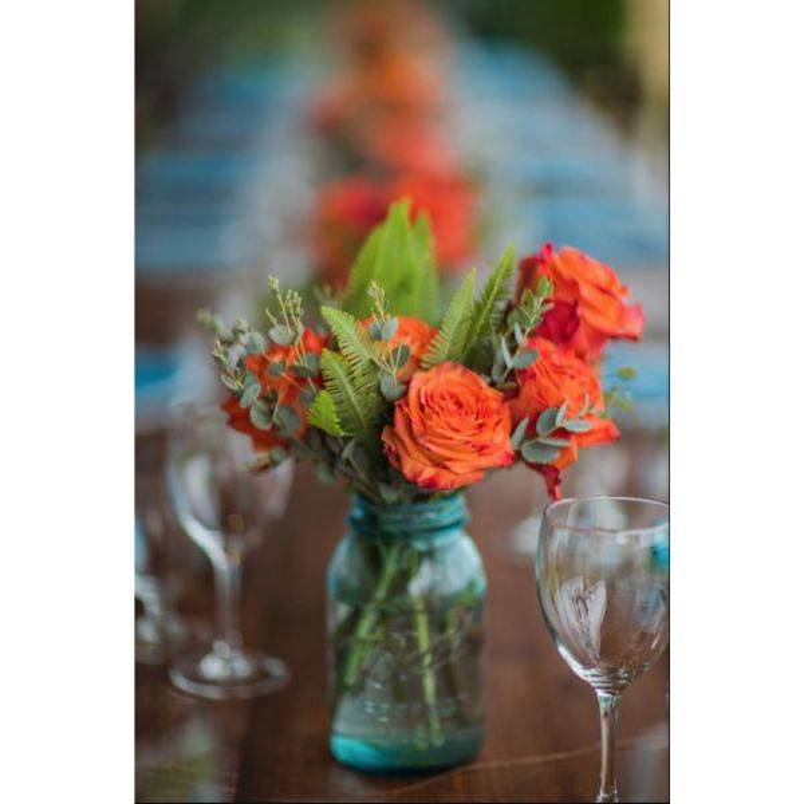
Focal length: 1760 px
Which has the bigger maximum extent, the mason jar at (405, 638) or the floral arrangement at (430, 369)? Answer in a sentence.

Going by longest dimension, the larger of the mason jar at (405, 638) and the floral arrangement at (430, 369) is the floral arrangement.

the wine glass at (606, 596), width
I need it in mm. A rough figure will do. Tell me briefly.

For the wine glass at (606, 596), the width is 73mm.

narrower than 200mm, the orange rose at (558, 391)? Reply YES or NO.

YES.

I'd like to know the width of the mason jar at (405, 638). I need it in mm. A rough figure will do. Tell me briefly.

The breadth of the mason jar at (405, 638) is about 100mm.

